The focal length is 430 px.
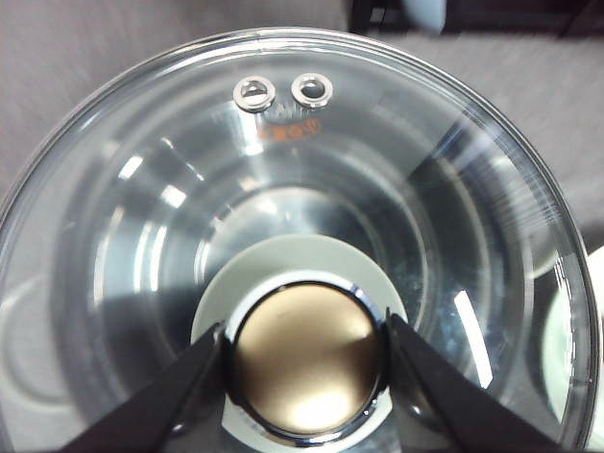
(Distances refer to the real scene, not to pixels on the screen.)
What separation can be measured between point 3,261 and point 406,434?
0.159 meters

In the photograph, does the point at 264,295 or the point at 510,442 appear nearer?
the point at 510,442

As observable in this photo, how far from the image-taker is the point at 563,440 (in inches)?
6.65

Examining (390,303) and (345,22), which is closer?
(390,303)

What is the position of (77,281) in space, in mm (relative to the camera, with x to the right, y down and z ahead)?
(-101, 25, 199)

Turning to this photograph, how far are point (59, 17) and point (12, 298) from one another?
30.1 centimetres

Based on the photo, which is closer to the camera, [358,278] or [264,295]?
[264,295]

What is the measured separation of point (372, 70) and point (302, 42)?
3.1 cm

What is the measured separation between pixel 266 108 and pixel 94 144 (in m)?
0.070

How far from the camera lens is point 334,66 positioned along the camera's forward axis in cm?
18.0

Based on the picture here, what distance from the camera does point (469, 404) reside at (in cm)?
8.0

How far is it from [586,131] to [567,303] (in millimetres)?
262

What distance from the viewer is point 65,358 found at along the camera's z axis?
192 millimetres

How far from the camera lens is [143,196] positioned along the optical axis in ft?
0.697

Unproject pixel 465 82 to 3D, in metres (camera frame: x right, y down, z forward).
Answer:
(0.142, -0.126, 0.377)

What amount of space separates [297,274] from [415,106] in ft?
0.361

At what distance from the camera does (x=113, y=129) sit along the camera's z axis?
0.175 metres

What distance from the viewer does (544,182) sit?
0.599ft

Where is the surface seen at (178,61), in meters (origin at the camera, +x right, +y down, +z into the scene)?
(-0.047, -0.062, 0.167)

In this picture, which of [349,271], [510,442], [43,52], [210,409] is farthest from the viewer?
[43,52]

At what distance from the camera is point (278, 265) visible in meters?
0.132

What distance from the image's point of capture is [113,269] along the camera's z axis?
224 mm

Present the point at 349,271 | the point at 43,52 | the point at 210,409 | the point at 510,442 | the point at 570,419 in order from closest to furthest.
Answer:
the point at 510,442
the point at 210,409
the point at 349,271
the point at 570,419
the point at 43,52
